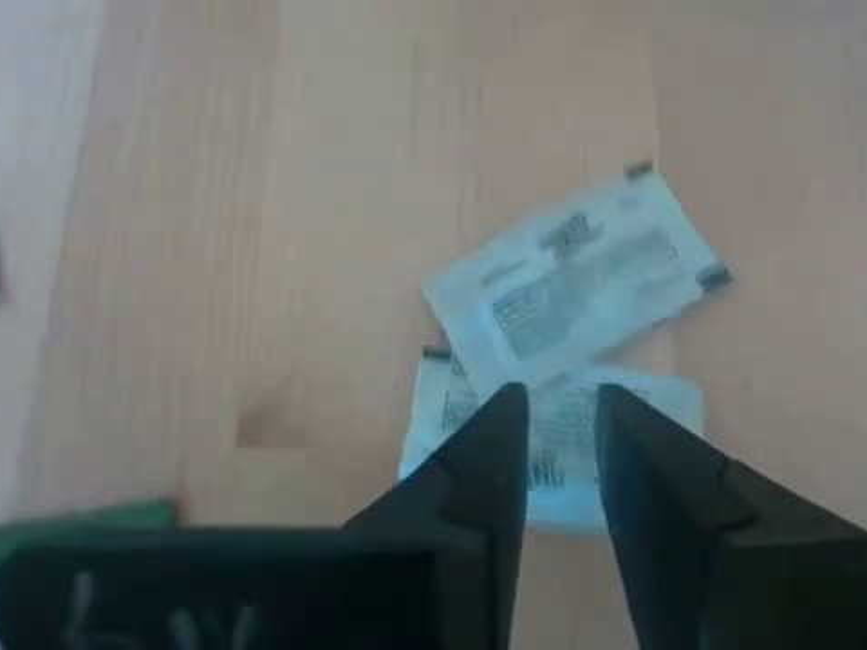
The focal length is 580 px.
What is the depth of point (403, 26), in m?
0.149
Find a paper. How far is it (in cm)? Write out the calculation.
Location: (598, 269)
Endpoints: (452, 348), (688, 219)
Span in the image = √((688 - 452)² + (348 - 219)²) = 269 px
Real span ≈ 6.2 cm
Depth = focal length · real span / span in the image = 580 · 6.2 / 269 = 13.4 cm
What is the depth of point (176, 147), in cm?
14.2
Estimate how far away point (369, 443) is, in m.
0.124
